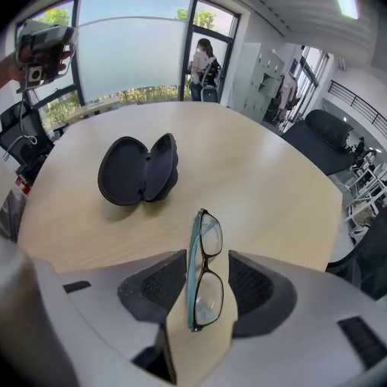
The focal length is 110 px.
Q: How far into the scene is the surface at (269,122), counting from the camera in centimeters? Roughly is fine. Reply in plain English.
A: By my estimate, the surface at (269,122) is 235 cm from the camera.
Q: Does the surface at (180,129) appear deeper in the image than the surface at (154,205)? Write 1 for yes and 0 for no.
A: 1
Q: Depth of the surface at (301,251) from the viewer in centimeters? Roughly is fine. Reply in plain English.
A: The distance between the camera and the surface at (301,251) comes out to 14 cm.
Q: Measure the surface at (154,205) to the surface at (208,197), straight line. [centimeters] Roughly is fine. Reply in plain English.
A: The surface at (154,205) and the surface at (208,197) sit about 9 cm from each other.
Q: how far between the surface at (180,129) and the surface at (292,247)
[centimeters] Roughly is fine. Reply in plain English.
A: Measured point to point, the surface at (180,129) and the surface at (292,247) are 43 cm apart.
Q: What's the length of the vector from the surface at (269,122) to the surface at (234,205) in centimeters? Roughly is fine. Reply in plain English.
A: The actual distance between the surface at (269,122) and the surface at (234,205) is close to 345 cm.
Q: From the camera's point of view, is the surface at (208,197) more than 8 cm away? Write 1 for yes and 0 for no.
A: 1
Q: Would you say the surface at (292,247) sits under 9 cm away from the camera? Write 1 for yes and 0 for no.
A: 0
